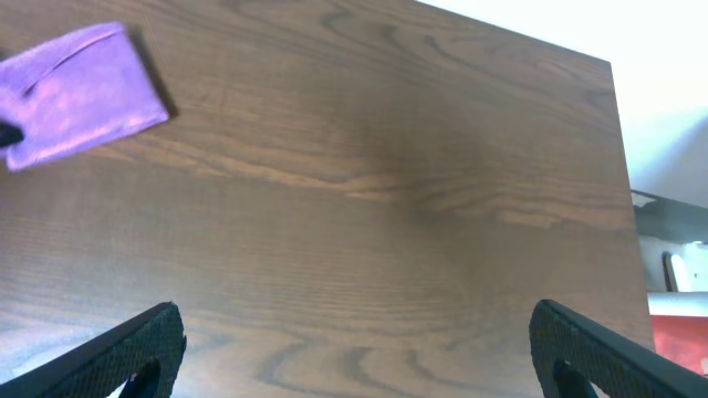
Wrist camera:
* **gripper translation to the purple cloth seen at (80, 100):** Left 11.8 inches, up 0.3 inches, forward 12.8 inches
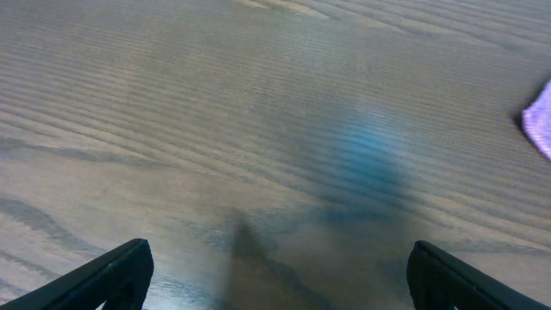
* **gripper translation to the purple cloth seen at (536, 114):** Right 8.1 inches, up 0.2 inches, forward 5.5 inches
